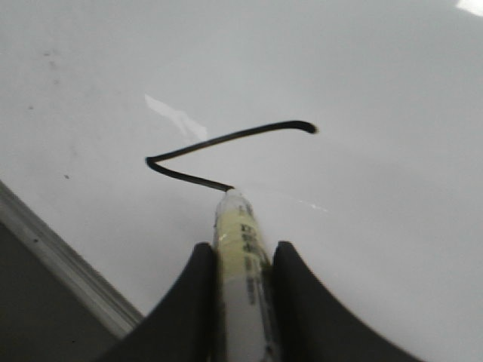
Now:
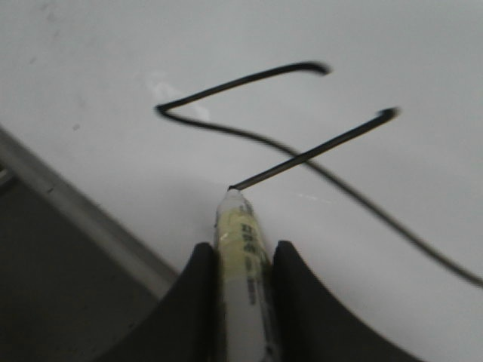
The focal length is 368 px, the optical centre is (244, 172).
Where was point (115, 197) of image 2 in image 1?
[99, 248]
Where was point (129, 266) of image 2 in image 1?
[111, 320]
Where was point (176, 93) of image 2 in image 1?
[161, 149]
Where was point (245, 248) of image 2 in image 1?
on the gripper
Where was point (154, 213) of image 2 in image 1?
[138, 267]
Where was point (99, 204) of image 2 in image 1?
[83, 256]
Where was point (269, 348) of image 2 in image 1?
on the gripper
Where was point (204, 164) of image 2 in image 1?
[187, 219]
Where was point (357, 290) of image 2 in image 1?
hidden
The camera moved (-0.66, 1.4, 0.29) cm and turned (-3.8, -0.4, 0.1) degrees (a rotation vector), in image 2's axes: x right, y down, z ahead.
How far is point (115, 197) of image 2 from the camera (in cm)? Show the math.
Match in image 1: (99, 248)
Lens distortion: small
Corrected for the turn = (99, 248) rotated by (3.8, 0.4, -0.1) degrees = (104, 223)
Shift in y = 223 - 197 = 26 px
Pixels from centre = 223 - 172 = 51 px
Depth = (focal length · move down - pixels from centre · move ahead) / shift = (368 · 1.4 - 51 · 0.29) / 26 = (515.2 - 14.79) / 26 = 500.41 / 26 = 19.2 cm
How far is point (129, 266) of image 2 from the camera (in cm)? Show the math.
Match in image 1: (111, 320)
Lens distortion: small
Corrected for the turn = (111, 320) rotated by (3.8, 0.4, -0.1) degrees = (117, 292)
Shift in y = 292 - 266 = 26 px
Pixels from centre = 292 - 172 = 120 px
Depth = (focal length · move down - pixels from centre · move ahead) / shift = (368 · 1.4 - 120 · 0.29) / 26 = (515.2 - 34.8) / 26 = 480.4 / 26 = 18.5 cm
